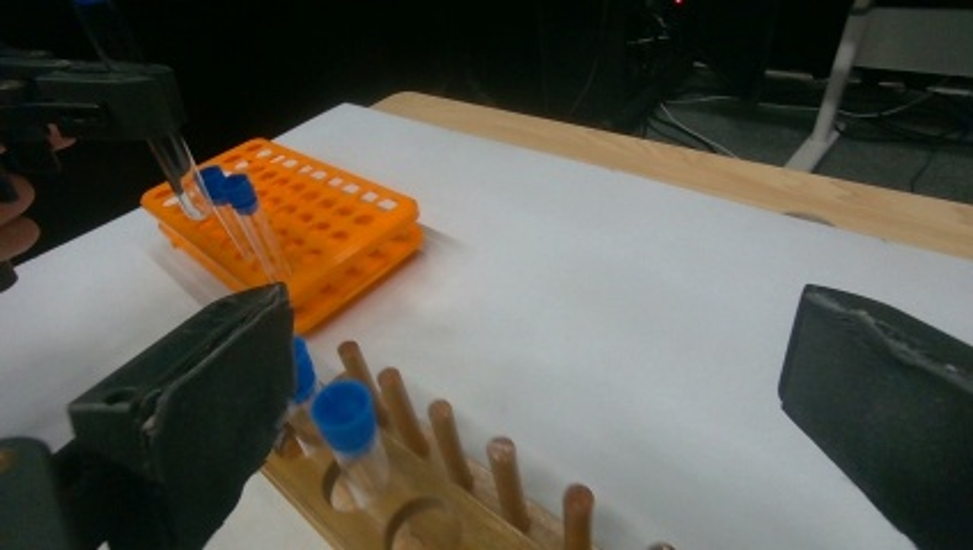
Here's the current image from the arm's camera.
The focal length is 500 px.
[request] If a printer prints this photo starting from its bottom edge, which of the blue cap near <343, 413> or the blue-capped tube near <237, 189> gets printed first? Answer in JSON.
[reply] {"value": "the blue cap"}
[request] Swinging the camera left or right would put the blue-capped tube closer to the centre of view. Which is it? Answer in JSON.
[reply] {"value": "left"}
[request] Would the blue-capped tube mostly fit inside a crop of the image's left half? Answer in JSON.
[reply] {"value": "yes"}
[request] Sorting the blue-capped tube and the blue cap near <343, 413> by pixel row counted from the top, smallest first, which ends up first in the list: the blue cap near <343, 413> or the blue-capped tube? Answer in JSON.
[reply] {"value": "the blue-capped tube"}
